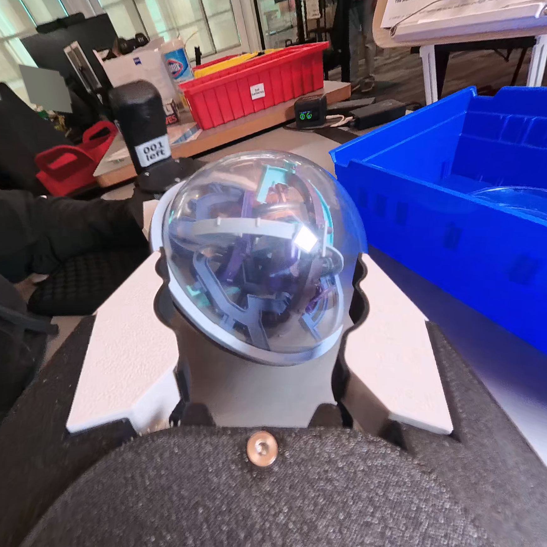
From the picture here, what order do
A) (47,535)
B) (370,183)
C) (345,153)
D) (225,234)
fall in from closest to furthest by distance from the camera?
1. (47,535)
2. (225,234)
3. (370,183)
4. (345,153)

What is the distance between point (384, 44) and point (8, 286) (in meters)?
0.631

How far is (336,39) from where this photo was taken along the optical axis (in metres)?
2.864

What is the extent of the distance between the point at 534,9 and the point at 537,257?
275 millimetres

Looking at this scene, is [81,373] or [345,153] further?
[345,153]

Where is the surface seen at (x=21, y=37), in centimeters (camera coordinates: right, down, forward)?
(-487.9, -457.0, 464.2)

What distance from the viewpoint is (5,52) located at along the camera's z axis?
4668 mm

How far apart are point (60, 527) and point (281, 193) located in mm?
137

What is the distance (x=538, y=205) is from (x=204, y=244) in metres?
0.356

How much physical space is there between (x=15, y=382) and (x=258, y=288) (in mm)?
285

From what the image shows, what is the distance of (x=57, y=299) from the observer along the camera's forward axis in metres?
0.328

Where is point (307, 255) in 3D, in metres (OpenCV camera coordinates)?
(0.017, -0.010, 0.131)

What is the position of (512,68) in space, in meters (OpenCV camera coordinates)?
(2.310, -1.998, 2.532)

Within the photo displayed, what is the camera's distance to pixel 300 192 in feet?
0.465

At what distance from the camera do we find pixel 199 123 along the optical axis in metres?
0.724

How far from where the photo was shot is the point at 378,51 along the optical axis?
4.782m

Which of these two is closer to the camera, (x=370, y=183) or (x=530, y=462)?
(x=530, y=462)

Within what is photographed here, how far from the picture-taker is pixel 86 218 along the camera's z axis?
37.0 centimetres

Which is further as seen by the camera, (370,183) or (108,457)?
(370,183)

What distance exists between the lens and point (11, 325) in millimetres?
268

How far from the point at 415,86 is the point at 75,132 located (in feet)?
13.488

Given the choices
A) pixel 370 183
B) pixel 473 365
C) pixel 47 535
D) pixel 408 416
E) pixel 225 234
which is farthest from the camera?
pixel 370 183

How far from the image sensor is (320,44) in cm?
69.6
